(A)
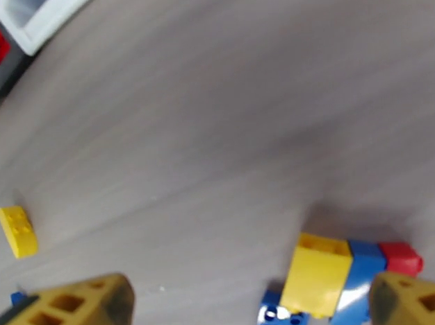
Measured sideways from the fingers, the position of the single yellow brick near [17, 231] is 25.3 cm left.
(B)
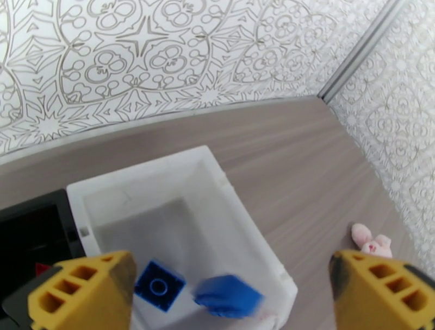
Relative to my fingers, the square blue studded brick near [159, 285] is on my left.
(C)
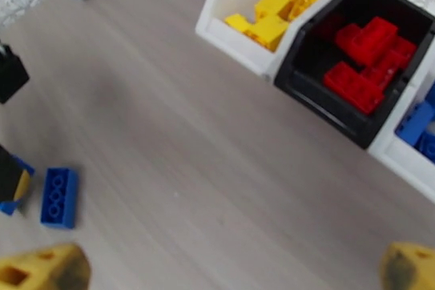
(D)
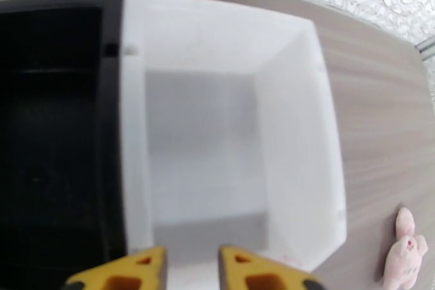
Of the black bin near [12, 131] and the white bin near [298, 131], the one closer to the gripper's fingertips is the white bin.
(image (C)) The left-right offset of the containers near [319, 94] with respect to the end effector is 7.8 cm right.
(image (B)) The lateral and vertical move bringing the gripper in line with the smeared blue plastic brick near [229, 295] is 0.2 cm left and 5.2 cm down.
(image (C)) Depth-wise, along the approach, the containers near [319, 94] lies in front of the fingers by 23.5 cm.
